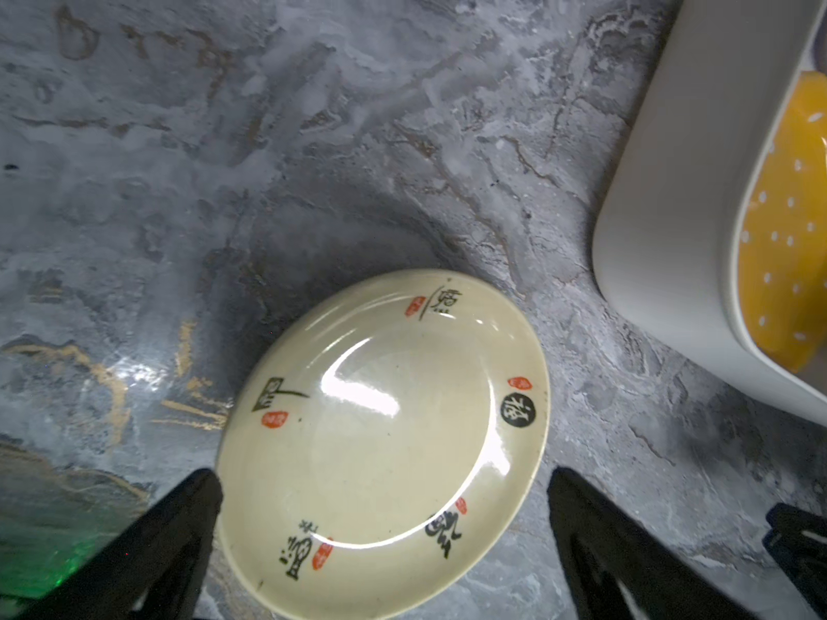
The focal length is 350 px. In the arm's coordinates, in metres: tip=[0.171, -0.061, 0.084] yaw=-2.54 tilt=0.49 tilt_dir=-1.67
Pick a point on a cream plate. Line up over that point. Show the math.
Cream plate: pixel (387, 431)
Going straight down, the gripper lands at: (338, 408)
Gap right in the picture ~ 0.025 m
Gap up in the picture ~ -0.017 m
Picture right, in the arm's axes = (cos(yaw), sin(yaw)) = (cos(-2.54), sin(-2.54)) = (-0.824, -0.566)
Picture up, in the arm's axes = (-sin(yaw), cos(yaw)) = (0.566, -0.824)
Move = gap right * picture right + gap up * picture up = 0.025 * (-0.824, -0.566) + (-0.017) * (0.566, -0.824) = (-0.030, 0.000) m
New position = tip + move = (0.171, -0.061) + (-0.030, 0.000) = (0.141, -0.061) m
Length of the move = sqrt((-0.030)**2 + 0.000**2) = 0.030 m
Lined up to begin with (within 0.02 m)? 0.030 >= 0.02, so no
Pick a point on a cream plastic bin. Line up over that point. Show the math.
Cream plastic bin: pixel (739, 48)
Going straight down, the gripper lands at: (338, 408)
Gap right in the picture ~ 0.181 m
Gap up in the picture ~ 0.146 m
Picture right, in the arm's axes = (cos(yaw), sin(yaw)) = (cos(-2.54), sin(-2.54)) = (-0.824, -0.566)
Picture up, in the arm's axes = (-sin(yaw), cos(yaw)) = (0.566, -0.824)
Move = gap right * picture right + gap up * picture up = 0.181 * (-0.824, -0.566) + 0.146 * (0.566, -0.824) = (-0.067, -0.223) m
New position = tip + move = (0.171, -0.061) + (-0.067, -0.223) = (0.104, -0.284) m
Length of the move = sqrt((-0.067)**2 + (-0.223)**2) = 0.233 m
Lined up to begin with (within 0.02 m)? 0.233 >= 0.02, so no
